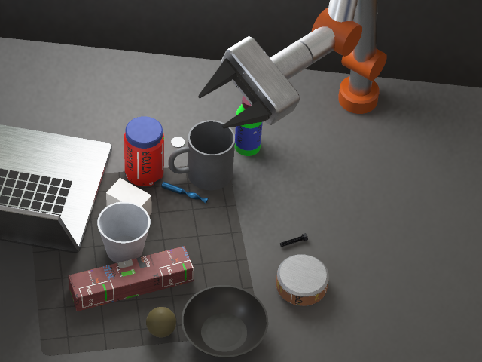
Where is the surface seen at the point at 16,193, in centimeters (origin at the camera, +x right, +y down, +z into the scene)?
(-38.4, 2.1, 248.4)

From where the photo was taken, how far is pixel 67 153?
100.31 inches

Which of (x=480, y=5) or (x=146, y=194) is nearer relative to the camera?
(x=146, y=194)

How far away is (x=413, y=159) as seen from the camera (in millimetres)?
2592

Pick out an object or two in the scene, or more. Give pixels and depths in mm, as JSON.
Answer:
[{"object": "cup", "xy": [123, 230], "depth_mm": 2440}, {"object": "ball", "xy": [161, 322], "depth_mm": 2291}]

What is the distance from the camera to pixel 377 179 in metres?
2.558

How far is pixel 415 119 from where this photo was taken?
265.4 cm

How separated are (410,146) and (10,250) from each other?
73.5cm

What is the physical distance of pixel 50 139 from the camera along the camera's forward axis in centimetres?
256.7

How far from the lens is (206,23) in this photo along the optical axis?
9.149 feet

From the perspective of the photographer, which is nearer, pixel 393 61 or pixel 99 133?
pixel 99 133

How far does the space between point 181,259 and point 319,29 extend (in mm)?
441

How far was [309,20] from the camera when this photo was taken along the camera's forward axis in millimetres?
2757

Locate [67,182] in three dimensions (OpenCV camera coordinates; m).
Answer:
(-0.299, 0.002, 2.505)

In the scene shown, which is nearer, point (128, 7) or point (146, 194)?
point (146, 194)

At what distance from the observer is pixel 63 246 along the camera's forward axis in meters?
2.390

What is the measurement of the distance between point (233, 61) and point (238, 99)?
0.474 metres

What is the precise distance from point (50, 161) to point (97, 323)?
346 mm
